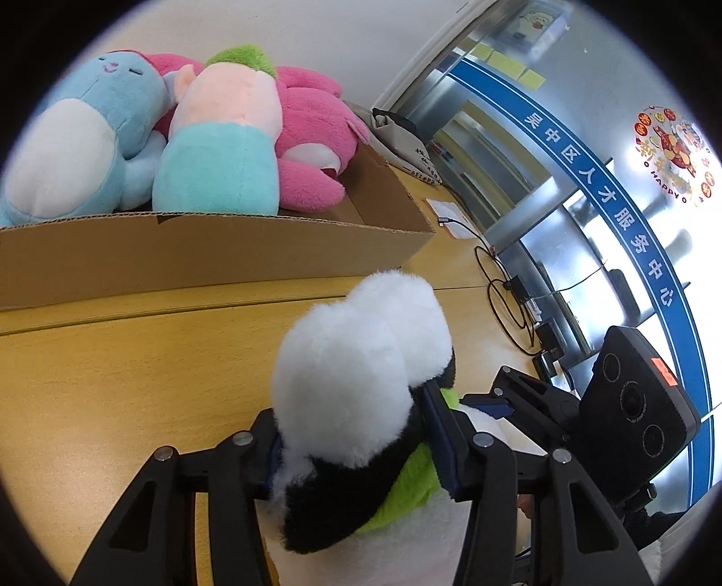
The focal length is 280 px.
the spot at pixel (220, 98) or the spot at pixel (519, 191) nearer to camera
the spot at pixel (220, 98)
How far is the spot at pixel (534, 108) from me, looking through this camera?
21.6 in
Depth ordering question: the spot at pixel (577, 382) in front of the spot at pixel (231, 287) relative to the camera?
no
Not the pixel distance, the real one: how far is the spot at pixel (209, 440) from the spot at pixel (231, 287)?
4.7 in
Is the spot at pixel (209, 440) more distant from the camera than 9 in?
no
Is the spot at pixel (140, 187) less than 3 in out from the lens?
no
